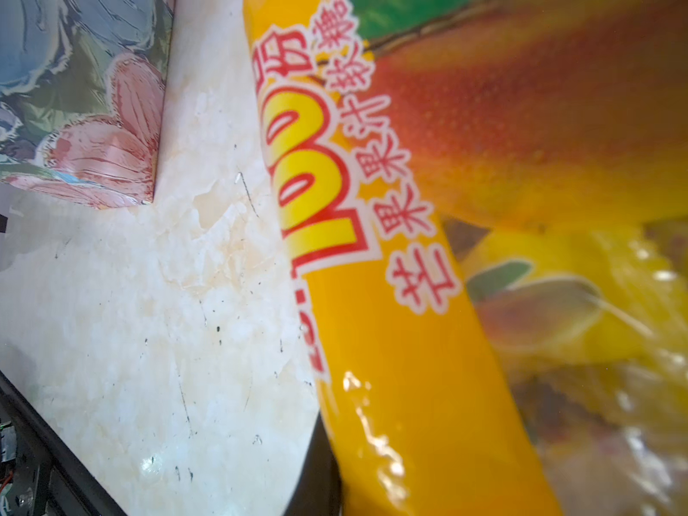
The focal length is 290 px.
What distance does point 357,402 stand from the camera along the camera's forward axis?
63 mm

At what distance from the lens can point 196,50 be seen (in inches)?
8.80

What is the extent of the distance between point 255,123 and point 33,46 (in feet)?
0.413

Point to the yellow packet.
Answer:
[408,357]

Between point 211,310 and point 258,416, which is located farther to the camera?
point 211,310

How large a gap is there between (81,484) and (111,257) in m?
0.186

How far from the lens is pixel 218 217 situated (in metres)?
0.193

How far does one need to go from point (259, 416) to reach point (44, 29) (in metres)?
0.242

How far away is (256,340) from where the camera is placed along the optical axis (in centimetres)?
16.6

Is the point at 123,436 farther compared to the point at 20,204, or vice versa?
the point at 20,204

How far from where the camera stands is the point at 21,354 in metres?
0.375

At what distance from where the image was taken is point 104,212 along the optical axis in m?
0.284

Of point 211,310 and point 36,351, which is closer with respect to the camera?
point 211,310

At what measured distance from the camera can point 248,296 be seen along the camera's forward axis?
17.2 centimetres

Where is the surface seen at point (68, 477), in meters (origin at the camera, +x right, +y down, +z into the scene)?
(-0.254, 0.190, 0.271)

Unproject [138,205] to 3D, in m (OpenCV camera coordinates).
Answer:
(-0.181, -0.044, 0.250)

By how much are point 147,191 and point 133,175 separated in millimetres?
16

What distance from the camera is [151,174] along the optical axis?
0.234m
